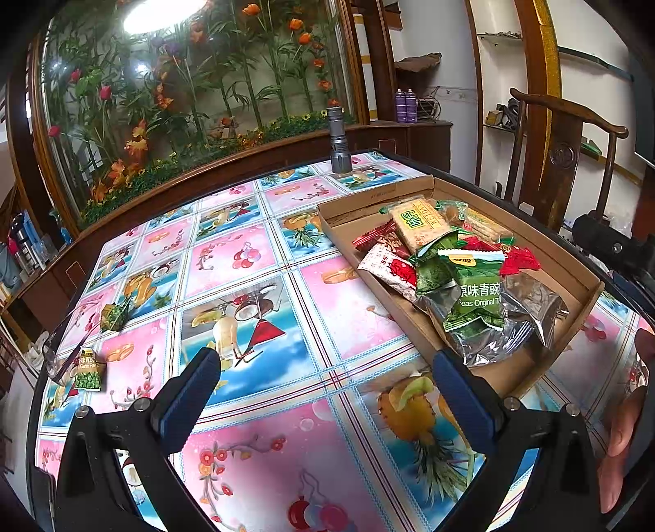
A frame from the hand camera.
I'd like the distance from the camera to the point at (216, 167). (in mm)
1088 millimeters

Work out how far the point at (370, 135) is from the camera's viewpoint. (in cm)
131.5 centimeters

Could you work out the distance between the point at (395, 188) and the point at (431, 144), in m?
1.372 meters

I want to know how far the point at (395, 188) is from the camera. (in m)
0.348 meters

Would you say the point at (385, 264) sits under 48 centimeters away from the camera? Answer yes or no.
yes

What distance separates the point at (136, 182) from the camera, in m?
0.964 meters

